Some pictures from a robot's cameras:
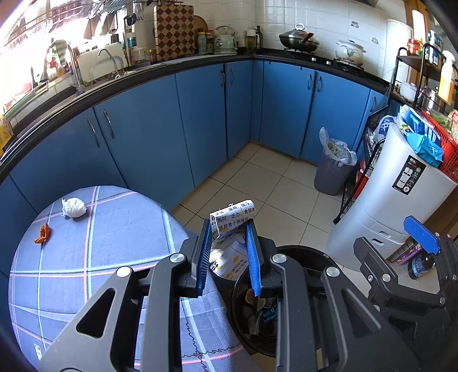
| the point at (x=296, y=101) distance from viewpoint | 1057mm |
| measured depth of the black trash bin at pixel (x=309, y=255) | 309mm |
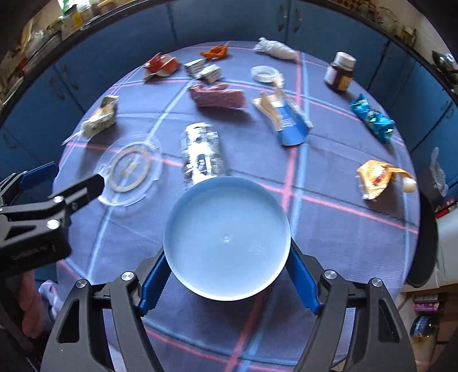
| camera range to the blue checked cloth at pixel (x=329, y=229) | 138mm |
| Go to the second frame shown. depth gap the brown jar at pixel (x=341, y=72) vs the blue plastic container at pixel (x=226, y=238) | 88mm |
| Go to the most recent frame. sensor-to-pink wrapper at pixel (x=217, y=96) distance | 178mm |
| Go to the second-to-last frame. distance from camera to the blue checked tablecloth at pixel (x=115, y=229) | 261mm |
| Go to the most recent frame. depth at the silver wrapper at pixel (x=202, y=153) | 147mm |
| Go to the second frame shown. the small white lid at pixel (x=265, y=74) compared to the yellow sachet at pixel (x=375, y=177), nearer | the yellow sachet |
